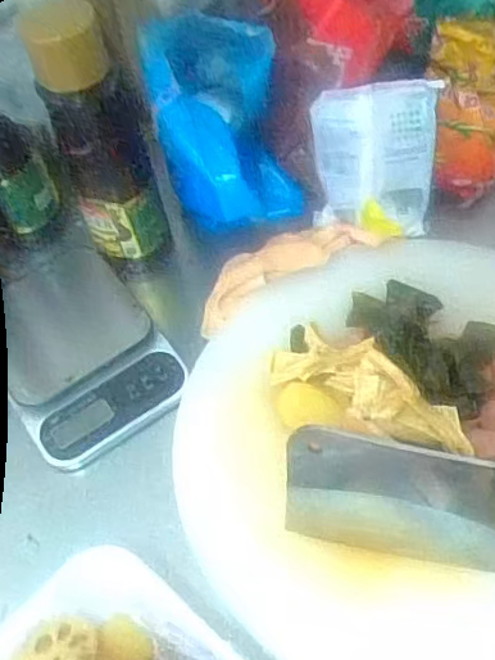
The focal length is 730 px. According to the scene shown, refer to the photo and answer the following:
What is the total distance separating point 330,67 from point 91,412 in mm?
380

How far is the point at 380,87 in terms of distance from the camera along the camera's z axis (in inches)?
26.42

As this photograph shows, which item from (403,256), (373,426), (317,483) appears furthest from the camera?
(403,256)

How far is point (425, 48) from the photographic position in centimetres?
72.9

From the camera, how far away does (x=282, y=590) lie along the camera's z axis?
57.0cm

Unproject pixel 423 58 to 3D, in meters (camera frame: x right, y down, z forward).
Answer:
(0.180, -0.276, 0.741)

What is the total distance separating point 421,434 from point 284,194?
0.32 meters

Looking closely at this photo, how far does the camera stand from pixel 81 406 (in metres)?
0.64

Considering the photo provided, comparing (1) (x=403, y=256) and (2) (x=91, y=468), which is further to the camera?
(1) (x=403, y=256)

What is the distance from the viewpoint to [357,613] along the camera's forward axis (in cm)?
55.3

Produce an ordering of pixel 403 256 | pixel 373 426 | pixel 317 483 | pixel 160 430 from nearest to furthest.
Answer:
pixel 317 483, pixel 373 426, pixel 160 430, pixel 403 256

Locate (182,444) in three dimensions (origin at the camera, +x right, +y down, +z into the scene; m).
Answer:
(-0.056, 0.099, 0.636)

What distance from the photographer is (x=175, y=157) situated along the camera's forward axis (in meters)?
0.66

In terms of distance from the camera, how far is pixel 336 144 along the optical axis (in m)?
0.70

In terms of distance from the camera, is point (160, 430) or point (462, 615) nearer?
point (462, 615)

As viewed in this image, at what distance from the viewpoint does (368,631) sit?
54.3 centimetres

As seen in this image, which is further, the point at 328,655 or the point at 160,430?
the point at 160,430

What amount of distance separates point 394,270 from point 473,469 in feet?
0.88

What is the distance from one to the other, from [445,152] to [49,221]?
0.41m

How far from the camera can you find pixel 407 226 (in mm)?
759

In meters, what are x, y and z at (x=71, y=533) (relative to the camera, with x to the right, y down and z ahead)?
(-0.141, 0.163, 0.593)

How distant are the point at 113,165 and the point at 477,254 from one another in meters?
0.36

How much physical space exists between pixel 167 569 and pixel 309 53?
1.520ft
